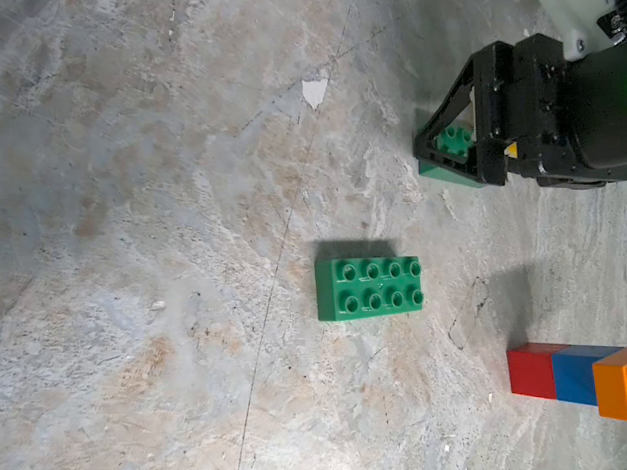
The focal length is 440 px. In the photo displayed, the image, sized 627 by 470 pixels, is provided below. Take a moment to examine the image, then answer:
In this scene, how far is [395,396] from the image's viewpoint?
27.0cm

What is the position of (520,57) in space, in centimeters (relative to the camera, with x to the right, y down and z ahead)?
(10.7, -8.5, 22.0)

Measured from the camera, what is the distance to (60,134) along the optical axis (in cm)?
20.6

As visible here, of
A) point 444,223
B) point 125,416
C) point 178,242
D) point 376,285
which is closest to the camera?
point 125,416

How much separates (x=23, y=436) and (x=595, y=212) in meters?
0.480

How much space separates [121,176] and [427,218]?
189mm

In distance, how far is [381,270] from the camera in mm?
254

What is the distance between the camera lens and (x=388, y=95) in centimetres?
30.0

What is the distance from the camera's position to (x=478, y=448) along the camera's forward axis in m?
0.299

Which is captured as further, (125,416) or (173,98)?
(173,98)

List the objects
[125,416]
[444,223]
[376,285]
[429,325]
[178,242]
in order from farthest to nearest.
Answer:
[444,223] > [429,325] > [376,285] > [178,242] > [125,416]

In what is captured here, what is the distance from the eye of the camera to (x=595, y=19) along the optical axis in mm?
234

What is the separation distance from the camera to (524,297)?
34.7 cm

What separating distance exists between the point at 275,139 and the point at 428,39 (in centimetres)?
15.5

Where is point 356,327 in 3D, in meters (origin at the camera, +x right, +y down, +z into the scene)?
(0.027, 0.053, 0.264)

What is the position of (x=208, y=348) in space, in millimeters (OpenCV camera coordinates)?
(-49, 53, 221)

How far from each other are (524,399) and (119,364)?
0.294m

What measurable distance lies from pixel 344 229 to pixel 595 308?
302 mm

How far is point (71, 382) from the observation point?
194 mm

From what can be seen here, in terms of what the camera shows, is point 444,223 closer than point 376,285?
No

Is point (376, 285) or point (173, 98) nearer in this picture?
point (173, 98)

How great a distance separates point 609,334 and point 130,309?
0.437 metres

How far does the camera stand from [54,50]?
21.0 cm
